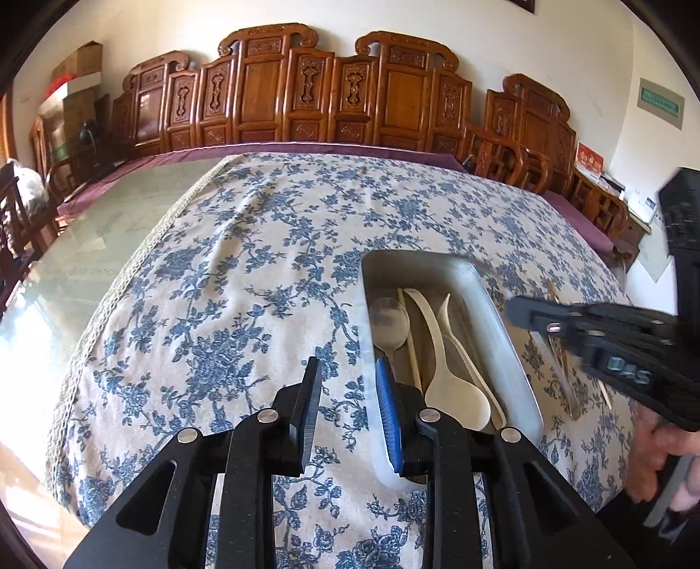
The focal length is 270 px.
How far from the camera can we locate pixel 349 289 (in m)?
0.297

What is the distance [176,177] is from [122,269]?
358mm

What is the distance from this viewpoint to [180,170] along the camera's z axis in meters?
0.545

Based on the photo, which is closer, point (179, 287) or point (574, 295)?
point (179, 287)

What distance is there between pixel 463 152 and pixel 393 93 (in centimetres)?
45.7

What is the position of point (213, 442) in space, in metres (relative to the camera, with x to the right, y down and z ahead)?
(-0.042, 0.045, 0.066)

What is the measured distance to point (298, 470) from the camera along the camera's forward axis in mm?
63

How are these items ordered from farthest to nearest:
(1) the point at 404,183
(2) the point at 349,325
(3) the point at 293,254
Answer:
(1) the point at 404,183 > (3) the point at 293,254 > (2) the point at 349,325

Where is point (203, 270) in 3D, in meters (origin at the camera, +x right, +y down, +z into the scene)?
(-0.178, -0.034, 0.293)

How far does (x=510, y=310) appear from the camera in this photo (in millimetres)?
151

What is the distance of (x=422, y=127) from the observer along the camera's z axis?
1111 mm

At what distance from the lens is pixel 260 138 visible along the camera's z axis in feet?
3.688

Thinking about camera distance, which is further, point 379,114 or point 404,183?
point 379,114

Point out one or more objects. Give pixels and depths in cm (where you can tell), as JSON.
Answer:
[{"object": "steel spoon", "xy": [389, 324], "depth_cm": 24.4}, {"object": "bare glass tabletop", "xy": [100, 245]}, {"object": "metal tray", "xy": [498, 326], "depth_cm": 21.1}]

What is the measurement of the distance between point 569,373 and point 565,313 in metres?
0.208

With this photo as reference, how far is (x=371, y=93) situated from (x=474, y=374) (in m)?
1.327

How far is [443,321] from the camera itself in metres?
0.250

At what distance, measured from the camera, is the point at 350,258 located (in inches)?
13.18
